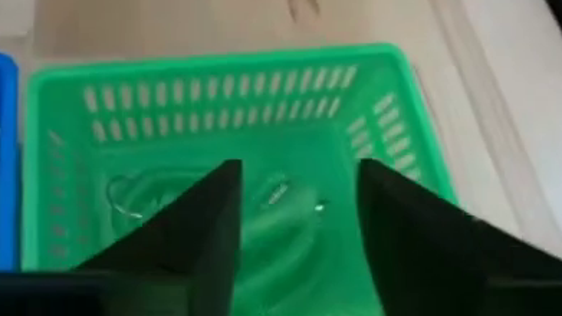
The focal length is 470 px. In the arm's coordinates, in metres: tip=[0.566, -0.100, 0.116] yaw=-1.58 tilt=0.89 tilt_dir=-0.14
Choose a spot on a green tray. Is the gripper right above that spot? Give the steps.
Green tray: at (137, 124)
Going straight down, the gripper lands at: (244, 269)
Gap right in the picture ≈ -0.052 m
Gap up in the picture ≈ 0.056 m
Picture right, in the arm's axes = (cos(yaw), sin(yaw)) = (cos(-1.58), sin(-1.58)) = (-0.009, -1.000)
Picture up, in the arm's axes = (-sin(yaw), cos(yaw)) = (1.000, -0.009)
Move = gap right · picture right + gap up · picture up = -0.052 · (-0.009, -1.000) + 0.056 · (1.000, -0.009) = (0.056, 0.051) m
Target = tip + move = (0.566, -0.100) + (0.056, 0.051) = (0.622, -0.049) m
Distance to move = √(0.056² + 0.051²) = 0.076 m
Lined up (within 0.02 m)? 0.076 ≥ 0.02, so no
